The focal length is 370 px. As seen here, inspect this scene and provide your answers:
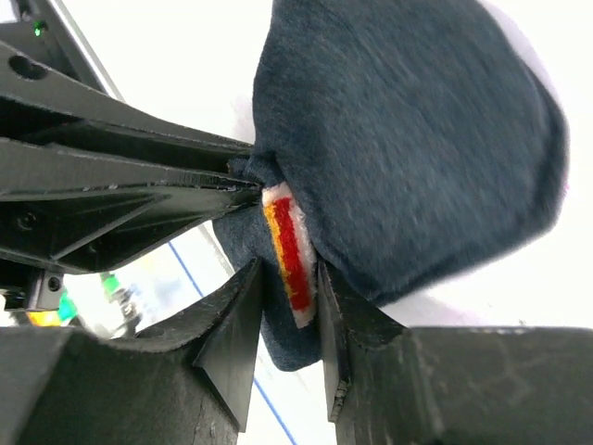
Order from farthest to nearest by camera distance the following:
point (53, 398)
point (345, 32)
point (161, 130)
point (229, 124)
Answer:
point (229, 124) → point (161, 130) → point (345, 32) → point (53, 398)

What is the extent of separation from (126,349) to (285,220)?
8.9 cm

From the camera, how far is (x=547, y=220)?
3.07 inches

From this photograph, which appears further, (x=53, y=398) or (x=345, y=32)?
(x=345, y=32)

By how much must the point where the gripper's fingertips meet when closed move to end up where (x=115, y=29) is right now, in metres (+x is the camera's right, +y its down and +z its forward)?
(-0.114, -0.139, 0.078)

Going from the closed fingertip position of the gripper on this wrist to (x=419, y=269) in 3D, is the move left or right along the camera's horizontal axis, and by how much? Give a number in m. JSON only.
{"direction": "right", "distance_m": 0.040}

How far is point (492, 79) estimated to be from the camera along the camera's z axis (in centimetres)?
7.4

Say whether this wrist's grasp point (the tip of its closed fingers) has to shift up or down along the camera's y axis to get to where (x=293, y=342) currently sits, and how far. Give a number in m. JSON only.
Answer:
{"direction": "down", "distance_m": 0.028}

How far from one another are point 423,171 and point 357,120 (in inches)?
0.94

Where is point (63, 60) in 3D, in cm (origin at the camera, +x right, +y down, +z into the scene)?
(-20.4, -13.6, 30.5)

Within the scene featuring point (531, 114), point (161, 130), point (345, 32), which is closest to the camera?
point (531, 114)

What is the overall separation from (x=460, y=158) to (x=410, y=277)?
0.135 ft

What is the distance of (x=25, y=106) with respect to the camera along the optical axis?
0.339 ft

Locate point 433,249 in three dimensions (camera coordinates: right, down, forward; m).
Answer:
(0.036, 0.008, 0.102)

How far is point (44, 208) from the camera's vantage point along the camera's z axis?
12.3 cm

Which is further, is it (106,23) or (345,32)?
(106,23)

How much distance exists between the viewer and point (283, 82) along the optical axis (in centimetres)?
11.4

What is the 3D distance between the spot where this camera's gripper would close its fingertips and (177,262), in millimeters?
220

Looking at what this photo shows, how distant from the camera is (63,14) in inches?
11.51

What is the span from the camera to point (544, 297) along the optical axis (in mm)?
86

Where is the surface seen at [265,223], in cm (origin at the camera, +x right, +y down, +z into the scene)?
(-1.4, 0.1, 13.5)

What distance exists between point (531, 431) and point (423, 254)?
0.255 feet

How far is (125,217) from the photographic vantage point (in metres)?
0.13

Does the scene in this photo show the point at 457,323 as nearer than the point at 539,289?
No

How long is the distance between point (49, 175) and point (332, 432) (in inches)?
3.93

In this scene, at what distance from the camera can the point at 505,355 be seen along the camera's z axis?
0.03 metres

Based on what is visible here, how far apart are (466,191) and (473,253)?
1.8cm
